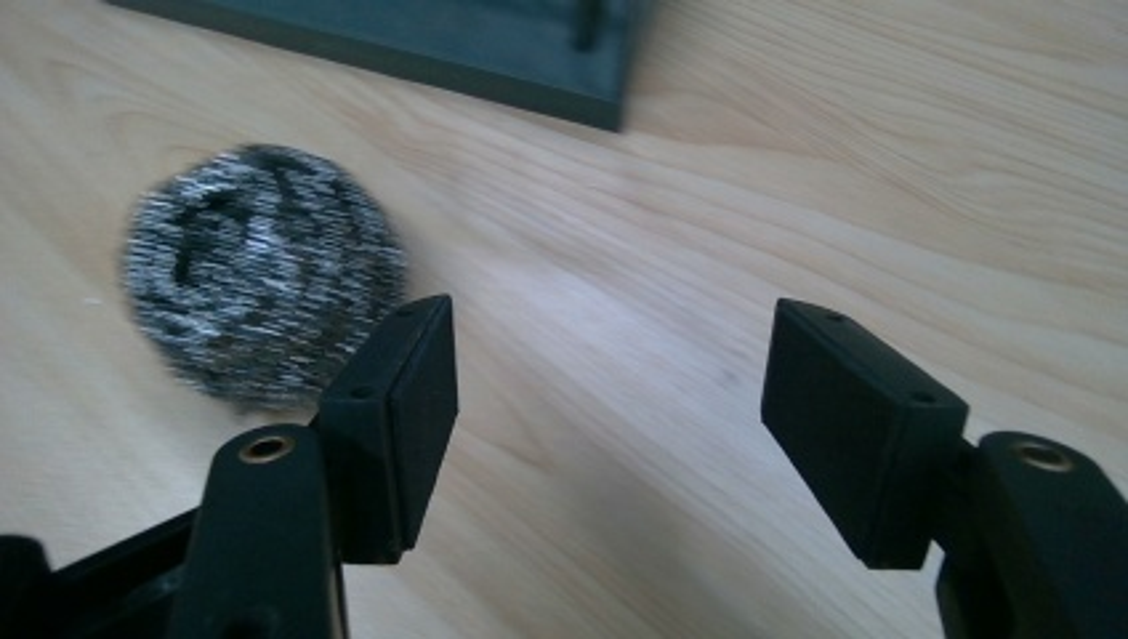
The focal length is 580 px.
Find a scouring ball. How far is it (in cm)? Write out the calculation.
Location: (264, 264)
Endpoints: (171, 366), (340, 171)
Size in pixels = sqrt((340 - 171)^2 + (366 - 171)^2) = 258 px
Real size: about 6.2 cm
Depth = focal length * real size / size in pixels = 580 * 6.2 / 258 = 13.9 cm
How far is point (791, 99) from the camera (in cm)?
20.2
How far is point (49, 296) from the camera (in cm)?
17.6
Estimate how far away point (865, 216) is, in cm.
18.0
